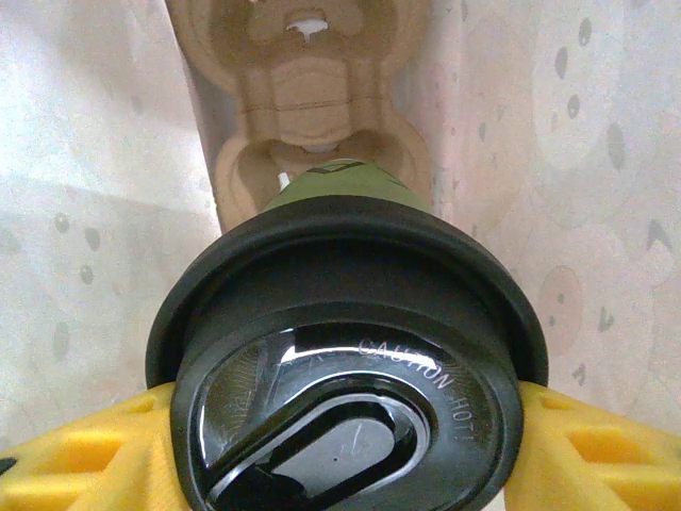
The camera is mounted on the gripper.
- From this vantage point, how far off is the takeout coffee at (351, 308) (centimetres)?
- That's 6.6 centimetres.
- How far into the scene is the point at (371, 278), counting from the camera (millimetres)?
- The point at (371, 278) sits about 70 millimetres away.
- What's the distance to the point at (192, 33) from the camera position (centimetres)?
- Estimated at 17.4 centimetres.
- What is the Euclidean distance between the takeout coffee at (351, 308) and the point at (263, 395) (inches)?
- Roughly 0.9 inches in a straight line.
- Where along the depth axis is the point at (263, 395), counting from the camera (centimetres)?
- That's 7.4 centimetres.
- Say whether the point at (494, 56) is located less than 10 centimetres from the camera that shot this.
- No
